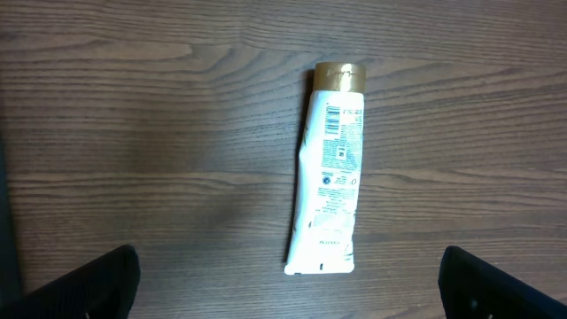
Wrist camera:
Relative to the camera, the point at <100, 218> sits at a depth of 0.271 m.
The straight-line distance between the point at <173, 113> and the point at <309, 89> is 0.136 m.
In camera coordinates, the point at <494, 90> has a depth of 0.328 m.
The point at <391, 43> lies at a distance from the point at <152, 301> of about 0.361 m.
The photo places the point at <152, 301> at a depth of 0.285 m.
